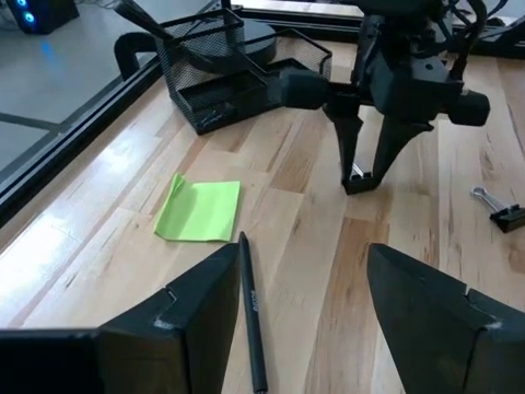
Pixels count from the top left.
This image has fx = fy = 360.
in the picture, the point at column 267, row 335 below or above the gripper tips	Below.
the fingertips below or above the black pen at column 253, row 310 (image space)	Above.
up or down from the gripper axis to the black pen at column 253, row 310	Down.
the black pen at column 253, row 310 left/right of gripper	Left.
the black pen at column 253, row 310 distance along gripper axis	134 millimeters.
